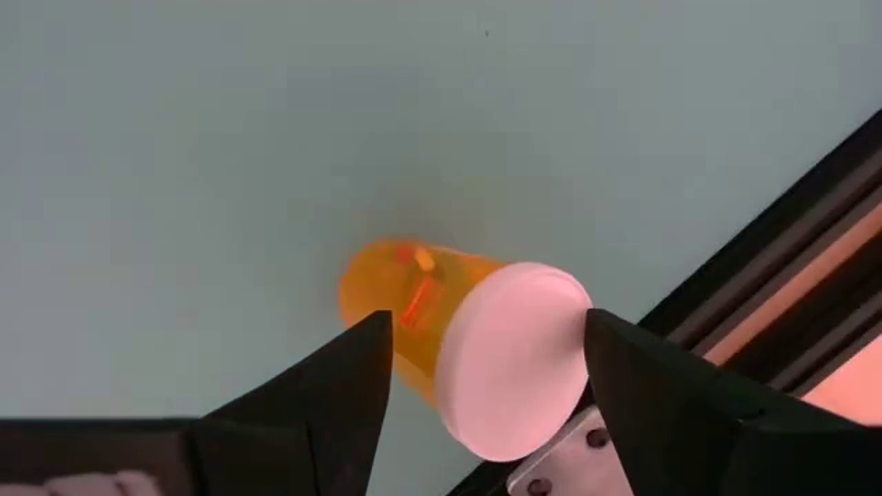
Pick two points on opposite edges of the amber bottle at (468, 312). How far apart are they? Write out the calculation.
True span ~ 7.2 cm
Edges: (395, 239), (570, 413)
Span in the image = sqrt((570 - 395)**2 + (413 - 239)**2) = 247 px
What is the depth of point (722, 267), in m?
0.17
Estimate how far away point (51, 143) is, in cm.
12.6
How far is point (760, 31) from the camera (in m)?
0.14
